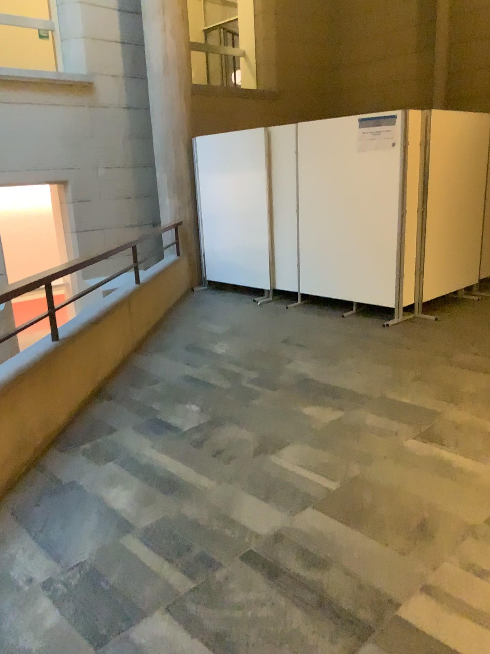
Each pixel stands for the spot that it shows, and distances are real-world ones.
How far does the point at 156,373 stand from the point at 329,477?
1.93m

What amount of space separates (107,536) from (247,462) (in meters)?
0.83

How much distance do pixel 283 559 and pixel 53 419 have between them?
1709 millimetres

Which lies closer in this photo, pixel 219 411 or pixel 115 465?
pixel 115 465

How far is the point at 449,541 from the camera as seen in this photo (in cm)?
215

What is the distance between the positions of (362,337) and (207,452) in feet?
7.55

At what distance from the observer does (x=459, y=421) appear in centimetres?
317

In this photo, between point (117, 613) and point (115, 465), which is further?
point (115, 465)

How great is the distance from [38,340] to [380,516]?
214 centimetres

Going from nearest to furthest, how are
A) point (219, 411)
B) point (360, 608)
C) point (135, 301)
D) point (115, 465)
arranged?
point (360, 608) → point (115, 465) → point (219, 411) → point (135, 301)

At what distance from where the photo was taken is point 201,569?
6.80 ft

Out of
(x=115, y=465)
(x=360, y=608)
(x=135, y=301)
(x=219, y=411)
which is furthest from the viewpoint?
(x=135, y=301)

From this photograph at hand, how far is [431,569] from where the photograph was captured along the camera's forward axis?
201cm

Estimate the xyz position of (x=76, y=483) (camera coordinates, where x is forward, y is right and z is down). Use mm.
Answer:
(2715, -838, 816)

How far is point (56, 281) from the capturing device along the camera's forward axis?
351 centimetres

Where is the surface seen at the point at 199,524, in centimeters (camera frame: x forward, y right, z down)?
(236, -20, 89)

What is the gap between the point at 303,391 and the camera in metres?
3.73

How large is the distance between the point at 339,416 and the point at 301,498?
90cm

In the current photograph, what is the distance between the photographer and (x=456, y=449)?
2.85 m

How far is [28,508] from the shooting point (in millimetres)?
2516

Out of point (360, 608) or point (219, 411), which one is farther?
point (219, 411)

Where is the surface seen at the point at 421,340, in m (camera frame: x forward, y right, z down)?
(4.69, 1.53, 0.17)

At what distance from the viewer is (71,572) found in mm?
2094
